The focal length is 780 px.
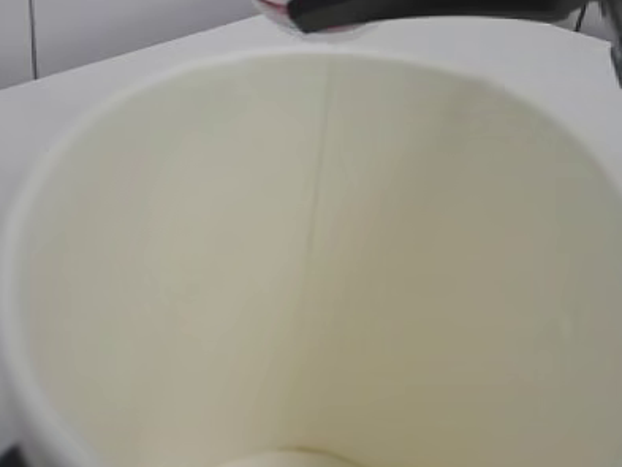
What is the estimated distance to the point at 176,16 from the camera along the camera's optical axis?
1.688 feet

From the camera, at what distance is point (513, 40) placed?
0.61 m

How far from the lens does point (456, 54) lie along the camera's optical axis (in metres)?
0.56

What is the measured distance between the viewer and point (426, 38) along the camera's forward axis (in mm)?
580

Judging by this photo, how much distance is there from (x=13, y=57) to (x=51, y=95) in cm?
3.5

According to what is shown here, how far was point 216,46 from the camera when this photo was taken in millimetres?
502

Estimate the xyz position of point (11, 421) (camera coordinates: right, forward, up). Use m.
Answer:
(-0.084, 0.223, -0.053)

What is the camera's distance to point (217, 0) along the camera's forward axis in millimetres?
545

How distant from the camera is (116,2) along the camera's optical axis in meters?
0.46

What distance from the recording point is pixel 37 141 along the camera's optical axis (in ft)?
1.19

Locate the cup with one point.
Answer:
[334, 325]

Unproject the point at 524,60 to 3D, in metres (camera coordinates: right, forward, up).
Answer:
(0.155, 0.563, 0.125)
